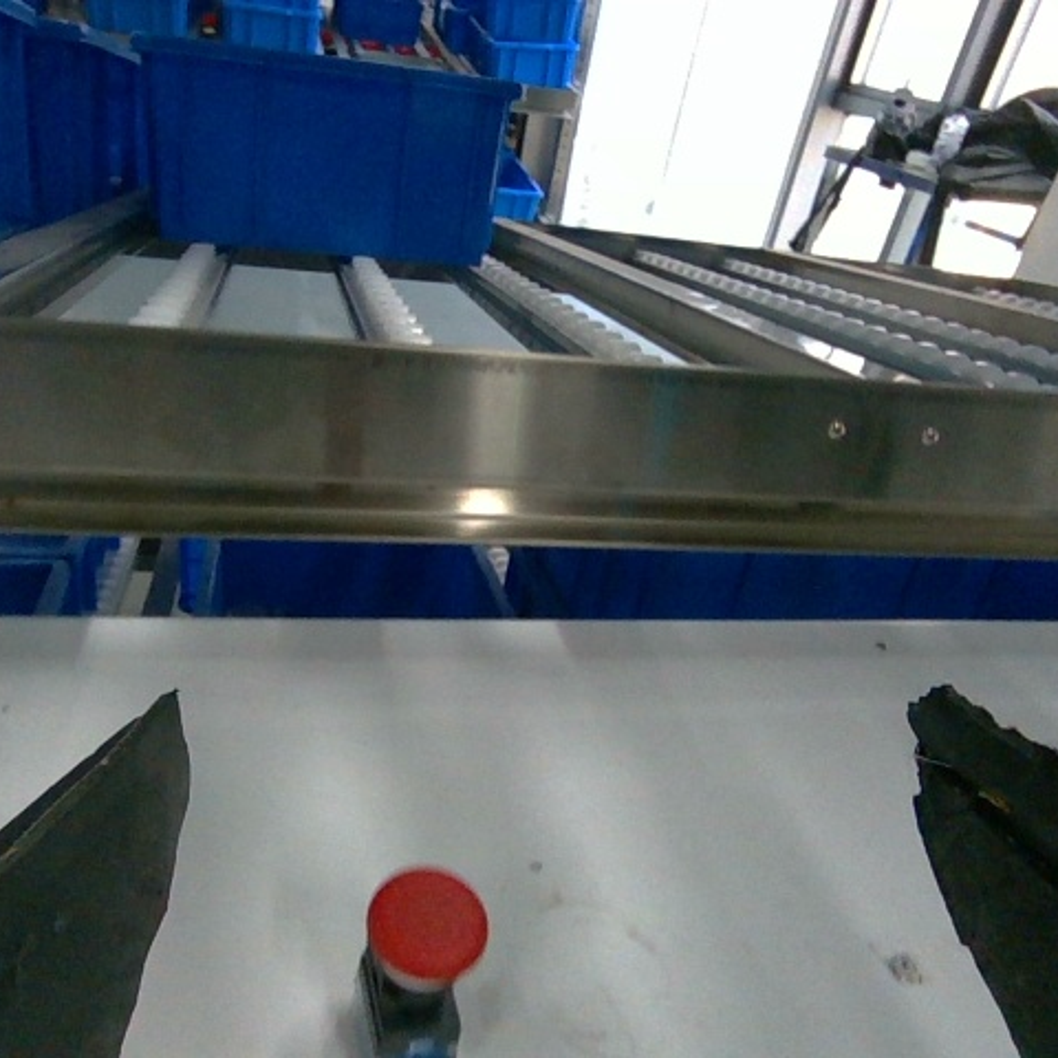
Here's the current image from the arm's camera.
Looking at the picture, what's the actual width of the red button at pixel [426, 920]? 3.6 centimeters
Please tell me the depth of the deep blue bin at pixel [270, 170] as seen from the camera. 82.5 centimeters
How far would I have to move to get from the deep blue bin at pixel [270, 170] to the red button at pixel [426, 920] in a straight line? 74.1 centimeters
